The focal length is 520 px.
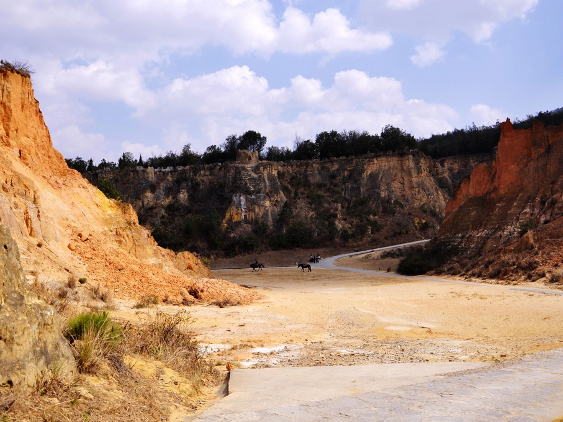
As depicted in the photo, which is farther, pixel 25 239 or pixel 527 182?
pixel 527 182

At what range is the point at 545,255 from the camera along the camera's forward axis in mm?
24869

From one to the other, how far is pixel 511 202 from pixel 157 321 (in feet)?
97.5

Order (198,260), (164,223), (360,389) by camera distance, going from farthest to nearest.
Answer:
(164,223) → (198,260) → (360,389)

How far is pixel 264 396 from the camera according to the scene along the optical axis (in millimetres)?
6795

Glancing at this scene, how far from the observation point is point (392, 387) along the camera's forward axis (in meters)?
7.26

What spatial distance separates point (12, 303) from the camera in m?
5.16

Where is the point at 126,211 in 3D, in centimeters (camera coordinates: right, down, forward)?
(-686, 4, 2296)

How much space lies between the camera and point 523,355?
31.7 feet

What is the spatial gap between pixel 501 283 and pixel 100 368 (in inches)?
893

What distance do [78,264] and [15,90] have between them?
310 inches

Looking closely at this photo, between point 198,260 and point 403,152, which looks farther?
point 403,152

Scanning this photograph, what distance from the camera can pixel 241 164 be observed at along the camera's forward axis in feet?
219

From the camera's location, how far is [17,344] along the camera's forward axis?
4.98 metres

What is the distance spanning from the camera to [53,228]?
17.0m

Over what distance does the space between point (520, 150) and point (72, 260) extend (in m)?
29.4

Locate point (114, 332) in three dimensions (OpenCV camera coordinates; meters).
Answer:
(-2.22, 1.62, 6.88)

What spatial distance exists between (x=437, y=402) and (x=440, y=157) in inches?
3007

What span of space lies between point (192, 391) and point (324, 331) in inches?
293

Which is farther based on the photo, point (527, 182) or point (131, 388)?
point (527, 182)

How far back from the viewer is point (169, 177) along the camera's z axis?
67117mm

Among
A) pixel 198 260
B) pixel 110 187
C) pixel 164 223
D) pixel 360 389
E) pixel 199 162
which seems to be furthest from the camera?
pixel 199 162

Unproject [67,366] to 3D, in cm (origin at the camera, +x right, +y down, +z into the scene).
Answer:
(-230, 167, 555)
